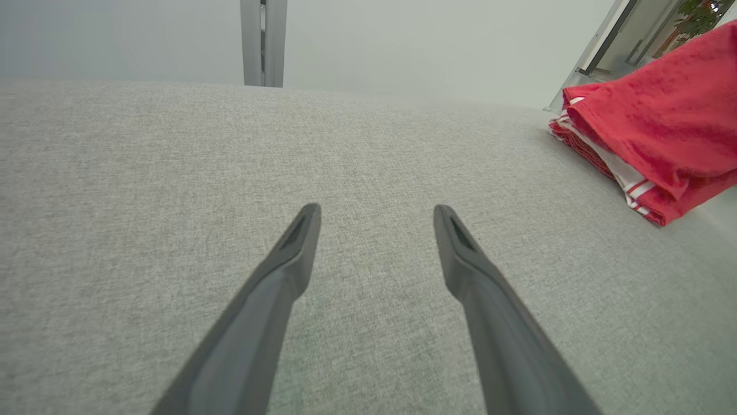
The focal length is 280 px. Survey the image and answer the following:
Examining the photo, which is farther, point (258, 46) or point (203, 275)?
point (258, 46)

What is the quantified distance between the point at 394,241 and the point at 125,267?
0.428ft

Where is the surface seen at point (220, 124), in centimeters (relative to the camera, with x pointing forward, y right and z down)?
(21.3, -11.3, -5.6)

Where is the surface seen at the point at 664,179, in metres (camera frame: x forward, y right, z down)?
(0.258, 0.287, -0.018)

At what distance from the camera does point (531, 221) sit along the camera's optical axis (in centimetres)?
21.3

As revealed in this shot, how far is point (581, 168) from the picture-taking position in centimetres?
31.6

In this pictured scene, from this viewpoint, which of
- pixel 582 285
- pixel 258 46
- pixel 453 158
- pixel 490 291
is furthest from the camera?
pixel 258 46

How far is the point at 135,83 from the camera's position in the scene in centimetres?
23.9

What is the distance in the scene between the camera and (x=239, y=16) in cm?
47.7

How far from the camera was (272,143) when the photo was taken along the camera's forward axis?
209 mm

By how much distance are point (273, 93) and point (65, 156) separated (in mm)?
172

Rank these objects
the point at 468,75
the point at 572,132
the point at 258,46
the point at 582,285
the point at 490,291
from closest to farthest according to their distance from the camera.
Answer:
the point at 490,291 → the point at 582,285 → the point at 572,132 → the point at 258,46 → the point at 468,75

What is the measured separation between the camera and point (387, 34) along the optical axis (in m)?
0.605

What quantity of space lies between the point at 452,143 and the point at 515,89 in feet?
2.526

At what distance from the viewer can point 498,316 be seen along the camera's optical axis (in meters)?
0.064

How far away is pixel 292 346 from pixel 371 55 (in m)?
0.634

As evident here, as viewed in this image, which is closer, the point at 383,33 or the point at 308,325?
the point at 308,325

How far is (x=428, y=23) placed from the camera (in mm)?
624

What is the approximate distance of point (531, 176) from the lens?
265 millimetres

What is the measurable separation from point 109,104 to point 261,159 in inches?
5.24

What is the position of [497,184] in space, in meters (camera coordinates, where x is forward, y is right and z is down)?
(0.238, 0.110, -0.012)

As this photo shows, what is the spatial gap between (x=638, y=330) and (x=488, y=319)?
0.181 meters
